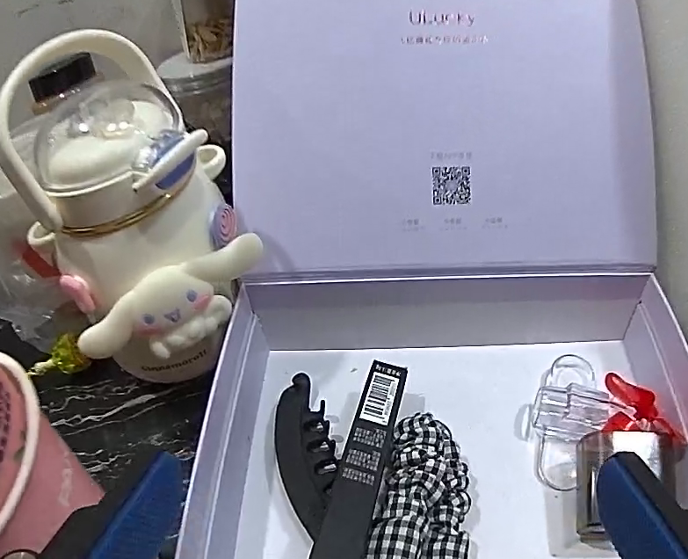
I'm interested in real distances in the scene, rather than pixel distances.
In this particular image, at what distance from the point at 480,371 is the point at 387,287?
72 mm

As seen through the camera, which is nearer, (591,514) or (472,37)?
(591,514)

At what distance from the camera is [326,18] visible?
0.861 feet

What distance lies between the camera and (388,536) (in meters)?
0.198

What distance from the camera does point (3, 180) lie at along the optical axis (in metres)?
0.255

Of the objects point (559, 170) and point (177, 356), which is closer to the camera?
point (559, 170)

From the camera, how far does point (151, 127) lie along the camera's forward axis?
0.744 ft

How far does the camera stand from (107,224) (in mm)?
226

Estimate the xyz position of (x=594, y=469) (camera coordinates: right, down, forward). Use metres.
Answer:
(0.109, 0.083, 0.207)

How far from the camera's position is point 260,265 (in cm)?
27.8

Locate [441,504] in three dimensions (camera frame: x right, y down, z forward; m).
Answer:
(0.041, 0.097, 0.216)

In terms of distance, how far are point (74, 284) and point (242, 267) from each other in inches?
3.30

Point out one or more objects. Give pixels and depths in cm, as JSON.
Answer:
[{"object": "scrunchie", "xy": [418, 497], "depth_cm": 20.9}, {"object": "lilac box", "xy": [679, 359], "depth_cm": 22.3}]

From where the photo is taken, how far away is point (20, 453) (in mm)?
129

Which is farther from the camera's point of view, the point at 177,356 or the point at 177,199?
the point at 177,356

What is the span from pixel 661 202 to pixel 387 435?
19.8 centimetres

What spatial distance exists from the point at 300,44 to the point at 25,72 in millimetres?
141

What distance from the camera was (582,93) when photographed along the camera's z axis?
250 mm
